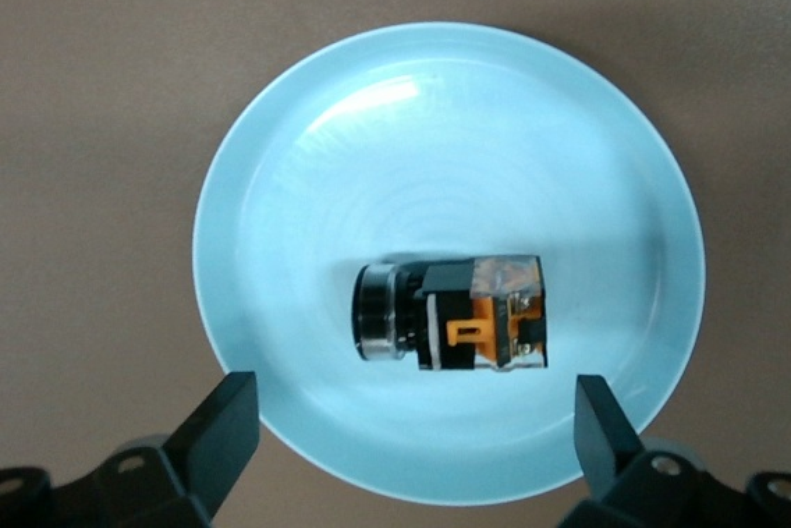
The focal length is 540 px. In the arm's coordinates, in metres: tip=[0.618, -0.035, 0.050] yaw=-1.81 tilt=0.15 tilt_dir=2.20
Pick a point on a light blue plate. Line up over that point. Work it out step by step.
Light blue plate: at (446, 138)
Where the gripper would land: (424, 375)
Offset right in the picture ≈ 0.006 m
Offset up in the picture ≈ 0.077 m
Picture right, in the arm's axes = (cos(yaw), sin(yaw)) = (cos(-1.81), sin(-1.81)) = (-0.237, -0.972)
Picture up, in the arm's axes = (-sin(yaw), cos(yaw)) = (0.972, -0.237)
Move = offset right × picture right + offset up × picture up = 0.006 × (-0.237, -0.972) + 0.077 × (0.972, -0.237) = (0.073, -0.024) m
Target = tip + move = (0.618, -0.035) + (0.073, -0.024) = (0.691, -0.059) m
Length of the move = √(0.073² + (-0.024)²) = 0.077 m
Lined up to begin with (within 0.02 m)? 0.077 ≥ 0.02, so no
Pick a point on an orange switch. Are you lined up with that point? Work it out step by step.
Orange switch: at (453, 311)
Where the gripper would land: (424, 375)
Offset right in the picture ≈ 0.010 m
Offset up in the picture ≈ 0.022 m
Picture right, in the arm's axes = (cos(yaw), sin(yaw)) = (cos(-1.81), sin(-1.81)) = (-0.237, -0.972)
Picture up, in the arm's axes = (-sin(yaw), cos(yaw)) = (0.972, -0.237)
Move = offset right × picture right + offset up × picture up = 0.010 × (-0.237, -0.972) + 0.022 × (0.972, -0.237) = (0.019, -0.015) m
Target = tip + move = (0.618, -0.035) + (0.019, -0.015) = (0.637, -0.050) m
Length of the move = √(0.019² + (-0.015)²) = 0.024 m
Lined up (within 0.02 m)? 0.024 ≥ 0.02, so no
